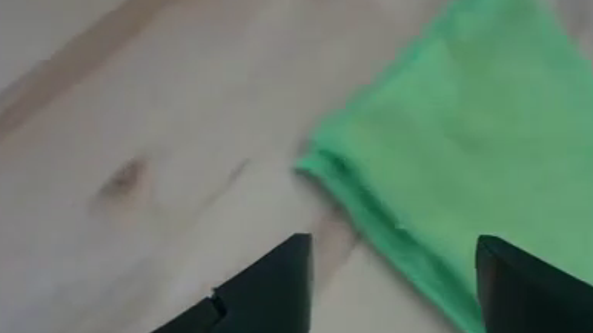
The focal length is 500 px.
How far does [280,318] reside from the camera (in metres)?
0.08

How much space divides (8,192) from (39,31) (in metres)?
0.06

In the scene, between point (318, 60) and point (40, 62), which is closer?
point (40, 62)

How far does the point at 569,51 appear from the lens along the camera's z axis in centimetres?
30.5

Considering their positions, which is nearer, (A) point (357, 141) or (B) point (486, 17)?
(A) point (357, 141)

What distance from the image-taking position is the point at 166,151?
0.19 m

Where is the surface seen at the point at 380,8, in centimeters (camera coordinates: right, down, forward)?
(4.3, -8.0, 24.9)

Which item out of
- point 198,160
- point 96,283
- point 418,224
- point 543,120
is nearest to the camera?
point 96,283

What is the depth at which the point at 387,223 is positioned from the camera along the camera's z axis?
0.21m

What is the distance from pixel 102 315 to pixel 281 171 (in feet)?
0.27

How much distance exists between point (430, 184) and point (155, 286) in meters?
0.13

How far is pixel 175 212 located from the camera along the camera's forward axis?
18.3cm

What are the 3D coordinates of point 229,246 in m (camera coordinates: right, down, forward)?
(-0.024, 0.029, 0.187)

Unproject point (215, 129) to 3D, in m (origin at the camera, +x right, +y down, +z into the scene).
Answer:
(-0.031, -0.014, 0.198)

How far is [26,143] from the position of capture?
17.1 centimetres

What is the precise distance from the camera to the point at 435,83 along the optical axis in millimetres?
250

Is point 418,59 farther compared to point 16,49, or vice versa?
point 418,59

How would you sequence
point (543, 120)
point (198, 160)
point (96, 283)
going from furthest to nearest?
point (543, 120), point (198, 160), point (96, 283)

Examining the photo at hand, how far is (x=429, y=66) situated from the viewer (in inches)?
9.90

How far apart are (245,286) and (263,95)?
138mm

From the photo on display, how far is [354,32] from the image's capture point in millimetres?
238

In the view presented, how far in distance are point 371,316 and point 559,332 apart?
0.14 meters

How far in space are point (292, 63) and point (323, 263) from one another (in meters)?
0.09
